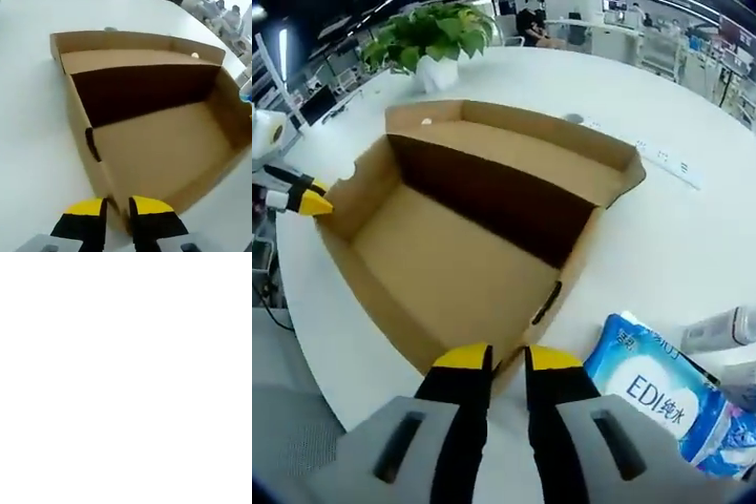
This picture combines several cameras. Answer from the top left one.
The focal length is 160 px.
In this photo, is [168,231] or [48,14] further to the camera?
[48,14]

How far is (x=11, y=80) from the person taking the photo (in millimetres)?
223

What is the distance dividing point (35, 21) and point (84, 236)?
19.71 inches

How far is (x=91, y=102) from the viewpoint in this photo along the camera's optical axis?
18.6 cm

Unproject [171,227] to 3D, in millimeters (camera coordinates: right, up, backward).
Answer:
(24, -53, -69)

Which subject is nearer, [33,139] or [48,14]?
[33,139]

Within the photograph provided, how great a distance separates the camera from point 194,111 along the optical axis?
28.7 cm

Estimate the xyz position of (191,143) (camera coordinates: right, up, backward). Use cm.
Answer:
(10.5, -2.8, -24.4)

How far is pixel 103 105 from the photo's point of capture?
7.91 inches

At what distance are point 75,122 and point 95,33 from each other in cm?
19.2

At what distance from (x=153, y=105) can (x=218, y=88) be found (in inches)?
6.20

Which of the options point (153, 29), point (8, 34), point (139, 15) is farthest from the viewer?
point (139, 15)

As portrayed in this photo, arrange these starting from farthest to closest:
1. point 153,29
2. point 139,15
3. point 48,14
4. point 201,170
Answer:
point 139,15 > point 153,29 > point 48,14 > point 201,170

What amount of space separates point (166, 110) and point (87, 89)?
0.15m

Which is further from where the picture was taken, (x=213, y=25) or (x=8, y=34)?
(x=213, y=25)

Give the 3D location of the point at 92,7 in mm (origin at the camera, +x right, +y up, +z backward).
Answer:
(-115, 420, -449)

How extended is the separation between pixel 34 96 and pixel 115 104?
0.429 ft

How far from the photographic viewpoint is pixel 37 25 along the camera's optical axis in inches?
12.72

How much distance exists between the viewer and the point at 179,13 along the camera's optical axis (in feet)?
2.37

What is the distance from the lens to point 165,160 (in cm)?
21.5

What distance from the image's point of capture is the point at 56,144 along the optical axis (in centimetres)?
19.8

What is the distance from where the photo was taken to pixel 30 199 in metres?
0.15

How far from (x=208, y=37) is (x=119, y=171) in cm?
76.7
